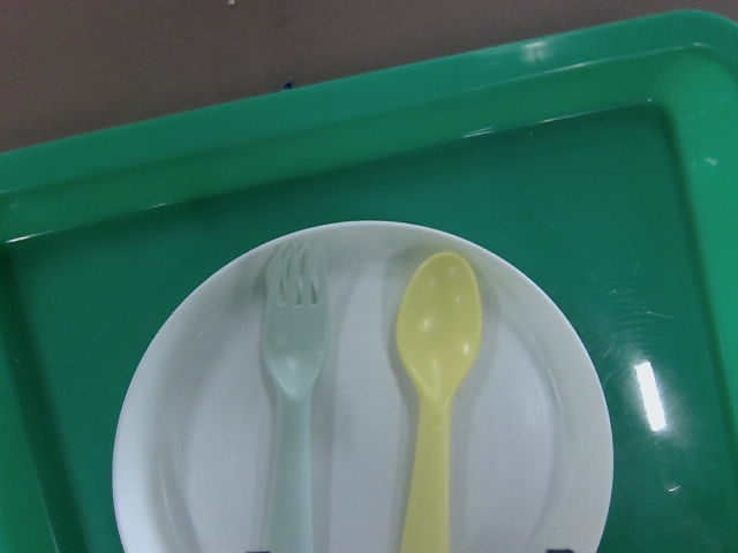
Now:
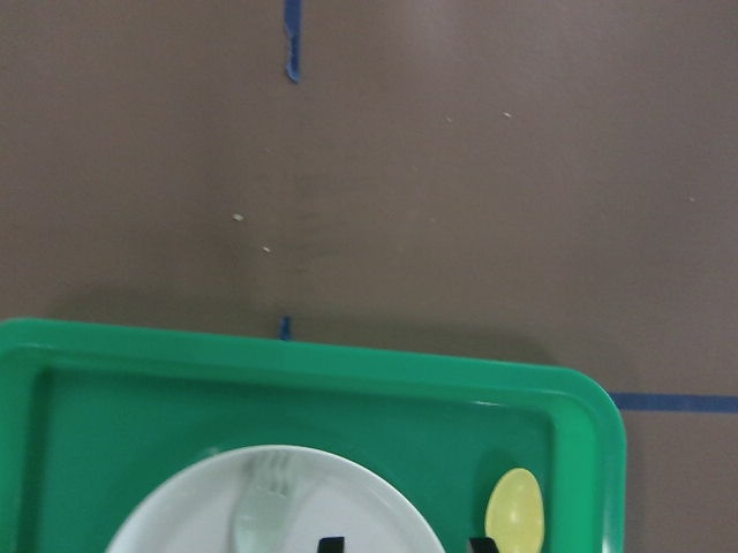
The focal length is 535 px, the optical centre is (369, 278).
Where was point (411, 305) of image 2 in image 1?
[445, 22]
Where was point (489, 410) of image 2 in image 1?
[586, 123]
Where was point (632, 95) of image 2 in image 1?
out of view
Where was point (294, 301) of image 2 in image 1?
[292, 61]
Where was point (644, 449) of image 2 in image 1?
out of view
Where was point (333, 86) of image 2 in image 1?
out of view
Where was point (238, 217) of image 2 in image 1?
out of view
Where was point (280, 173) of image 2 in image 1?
out of view
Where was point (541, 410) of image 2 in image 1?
[651, 103]
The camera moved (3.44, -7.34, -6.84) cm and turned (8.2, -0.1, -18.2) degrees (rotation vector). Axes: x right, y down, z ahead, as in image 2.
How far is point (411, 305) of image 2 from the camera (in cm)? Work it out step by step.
Same point in image 1: (445, 22)
Lens distortion: small
Without the rotation = (445, 22) rotated by (-8.2, 0.1, 18.2) degrees = (503, 143)
Shift in y = 143 - 305 = -162 px
Pixels from centre = 143 - 278 = -135 px
Depth = (focal length * move down - pixels from centre * move ahead) / shift = (535 * (-7.34) - (-135) * (-6.84)) / (-162) = (-3926.9 - 923.4) / (-162) = -4850.3 / (-162) = 29.9 cm
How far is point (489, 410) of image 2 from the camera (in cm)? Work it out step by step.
Same point in image 1: (586, 123)
Lens distortion: small
Without the rotation = (586, 123) rotated by (-8.2, 0.1, 18.2) degrees = (607, 275)
Shift in y = 275 - 410 = -135 px
Pixels from centre = 275 - 278 = -3 px
Depth = (focal length * move down - pixels from centre * move ahead) / shift = (535 * (-7.34) - (-3) * (-6.84)) / (-135) = (-3926.9 - 20.52) / (-135) = -3947.42 / (-135) = 29.2 cm
